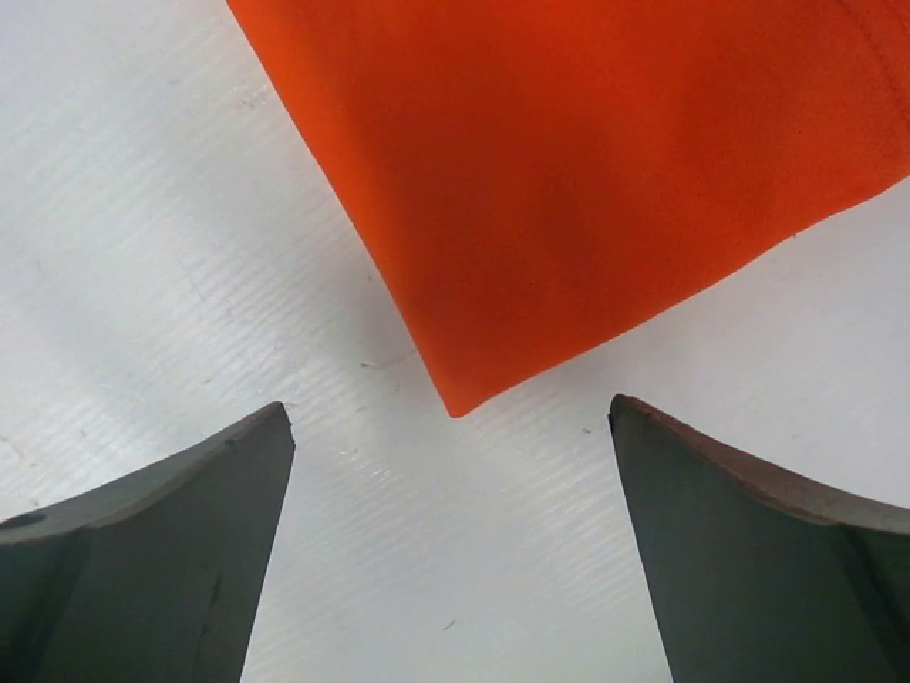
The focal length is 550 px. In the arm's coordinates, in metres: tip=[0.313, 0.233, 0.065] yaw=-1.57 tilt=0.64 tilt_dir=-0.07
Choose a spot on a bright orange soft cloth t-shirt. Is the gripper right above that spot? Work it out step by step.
Bright orange soft cloth t-shirt: at (548, 170)
Going straight down, the gripper lands at: (445, 369)
Error right in the picture ≈ 0.033 m
Error up in the picture ≈ 0.067 m
Picture right, in the arm's axes = (cos(yaw), sin(yaw)) = (cos(-1.57), sin(-1.57)) = (0.001, -1.000)
Picture up, in the arm's axes = (-sin(yaw), cos(yaw)) = (1.000, 0.001)
Move = error right × picture right + error up × picture up = 0.033 × (0.001, -1.000) + 0.067 × (1.000, 0.001) = (0.067, -0.033) m
Target = tip + move = (0.313, 0.233) + (0.067, -0.033) = (0.380, 0.200) m
Distance to move = √(0.067² + (-0.033)²) = 0.075 m
Lined up (within 0.02 m)? 0.075 ≥ 0.02, so no
